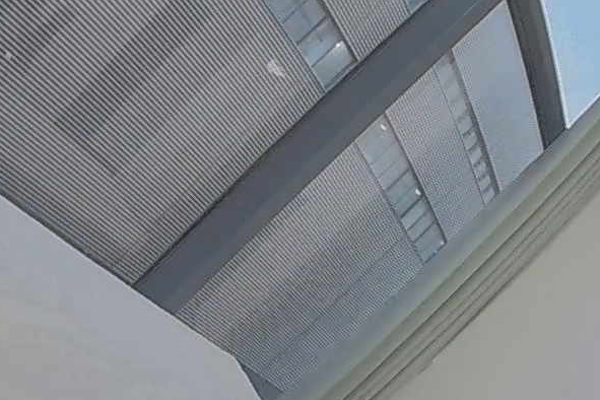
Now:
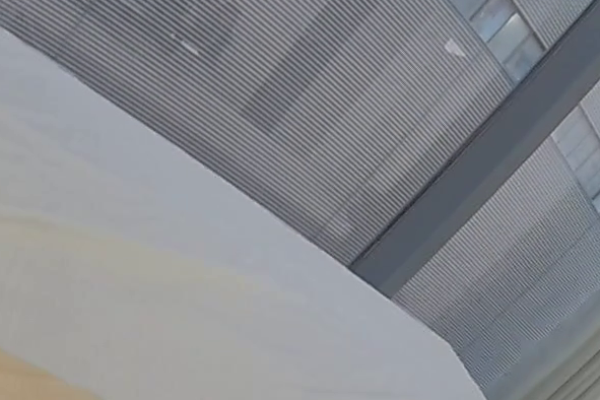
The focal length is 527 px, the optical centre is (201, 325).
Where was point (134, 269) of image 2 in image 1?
out of view
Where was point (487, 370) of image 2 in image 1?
[277, 380]
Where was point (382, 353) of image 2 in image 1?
[146, 373]
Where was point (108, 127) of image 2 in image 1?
out of view
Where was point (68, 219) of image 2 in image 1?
out of view
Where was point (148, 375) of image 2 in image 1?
out of view
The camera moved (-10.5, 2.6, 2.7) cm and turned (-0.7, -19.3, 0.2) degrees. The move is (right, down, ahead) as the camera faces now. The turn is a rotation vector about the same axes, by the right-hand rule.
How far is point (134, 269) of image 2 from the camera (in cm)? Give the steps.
In image 1: out of view, so can't triangulate
Estimated depth ~ 52.8 cm
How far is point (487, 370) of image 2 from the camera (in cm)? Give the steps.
In image 1: (277, 380)
Lens distortion: too large to triangulate
Estimated depth ~ 179.4 cm
